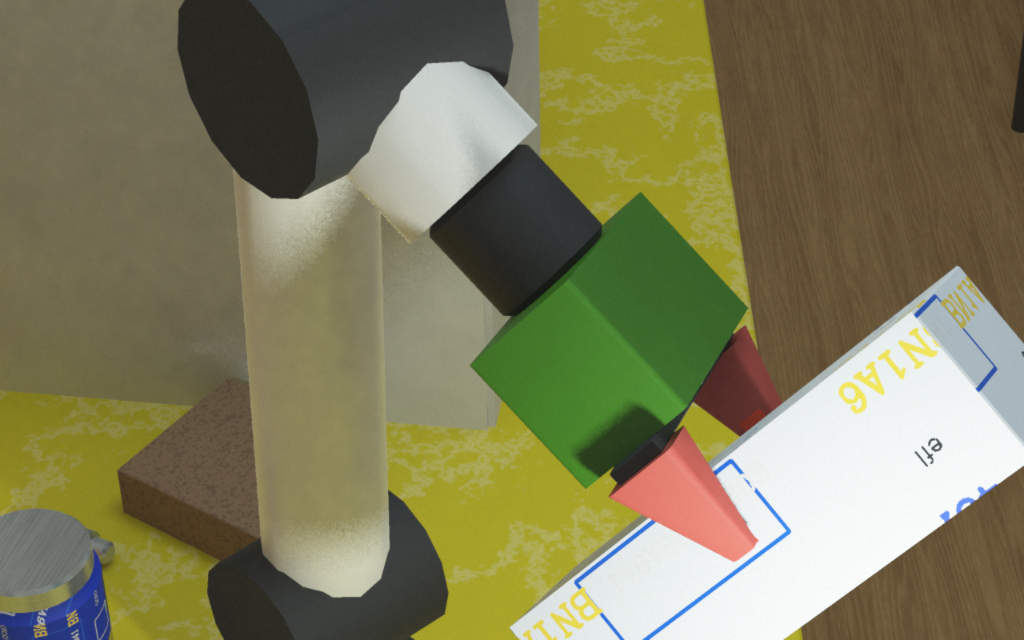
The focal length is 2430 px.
Of point (242, 470) and point (824, 232), the camera is farther from point (824, 232).
The camera is separated from point (970, 114) by 3.5 meters.
The depth of point (210, 484) is 1.4 meters.
Of point (606, 278) and point (36, 611), the one sitting further away is point (36, 611).
The straight-line distance between point (180, 0) and point (210, 484) is 0.3 meters.
The range from the camera to point (180, 0) is 1.4 meters.
